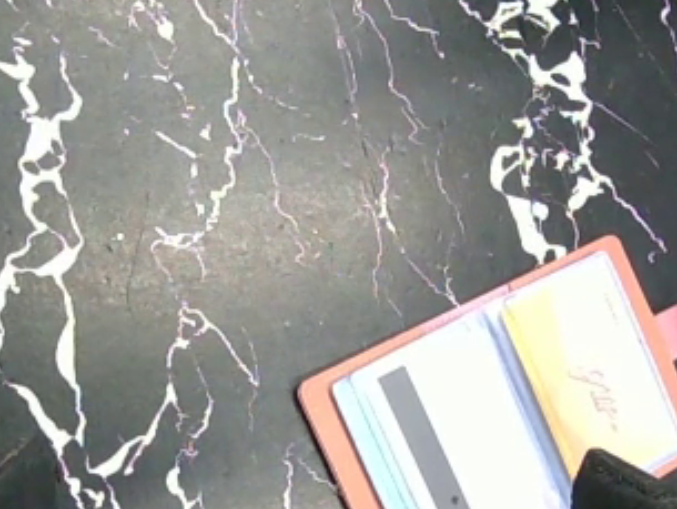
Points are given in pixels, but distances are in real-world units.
Query: What is the distance between point (x=116, y=70) and point (x=169, y=210), measured point to point?
Result: 5.5 cm
Query: How much distance separates the camera from point (x=169, y=210)?
Result: 32.8 cm
Query: How far is point (x=109, y=476) located from point (x=152, y=70)?
Result: 15.2 cm
Query: I need the actual distance from point (x=511, y=127) to point (x=367, y=230), not the on-screen one.
Result: 8.0 cm
Query: Estimate how far from the lens point (x=116, y=70) is.
Result: 33.1 cm
Query: Distance from camera to point (x=511, y=127) minus distance to point (x=109, y=476): what is it?
Result: 7.3 cm
